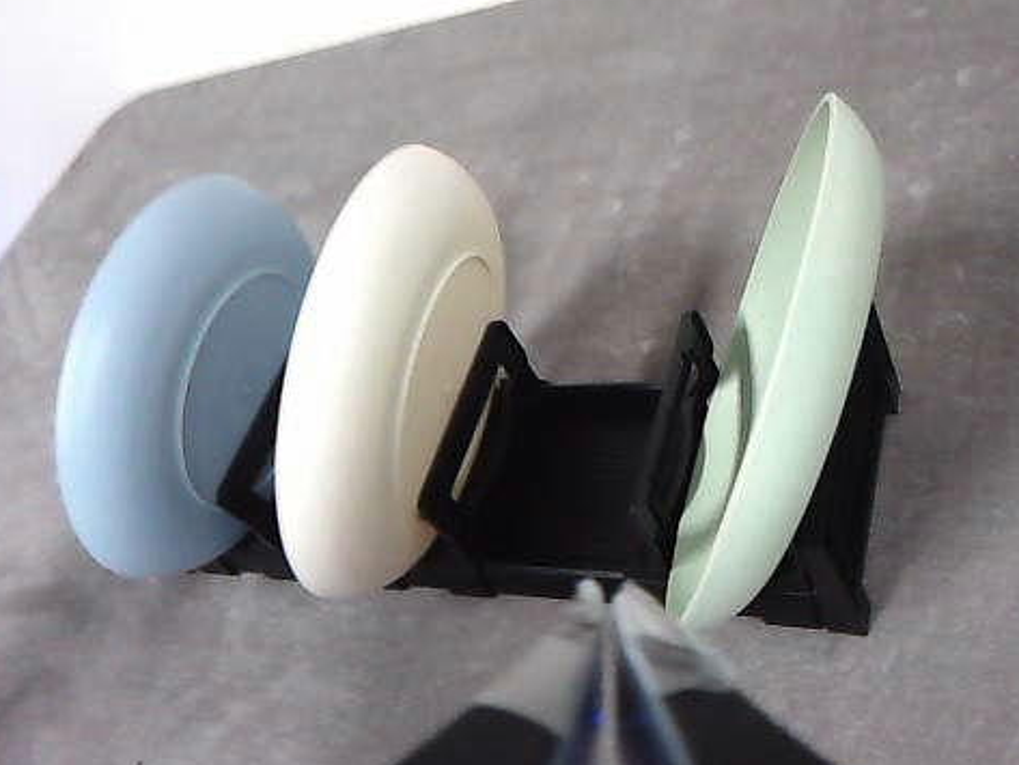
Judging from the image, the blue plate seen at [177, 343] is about nineteen centimetres long.
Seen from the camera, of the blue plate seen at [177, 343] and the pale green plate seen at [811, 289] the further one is the blue plate.
